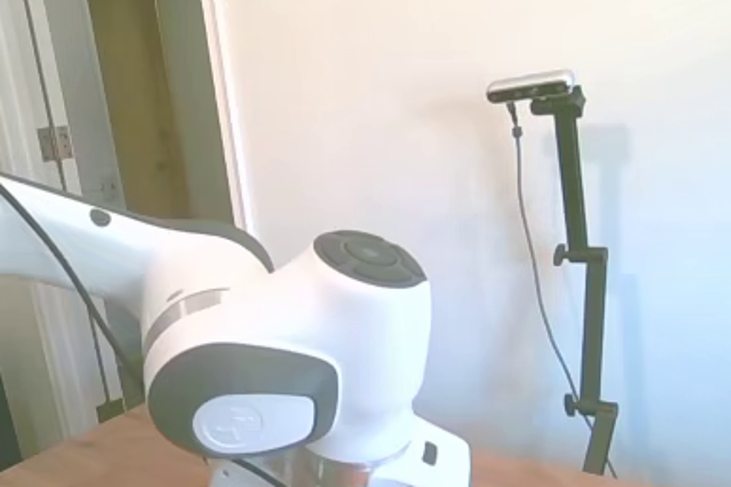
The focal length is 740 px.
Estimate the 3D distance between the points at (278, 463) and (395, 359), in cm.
14.7
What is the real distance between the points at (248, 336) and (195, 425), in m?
0.058
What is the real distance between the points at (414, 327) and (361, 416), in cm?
6.5
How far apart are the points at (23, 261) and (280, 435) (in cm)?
19.6
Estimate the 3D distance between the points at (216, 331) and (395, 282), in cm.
10.4
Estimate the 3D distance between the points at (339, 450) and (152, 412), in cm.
12.1
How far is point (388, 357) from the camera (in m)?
0.430
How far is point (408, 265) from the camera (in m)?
0.436
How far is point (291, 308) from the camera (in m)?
0.418
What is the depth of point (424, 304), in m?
0.433
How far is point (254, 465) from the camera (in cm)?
53.2
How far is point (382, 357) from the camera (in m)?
0.429
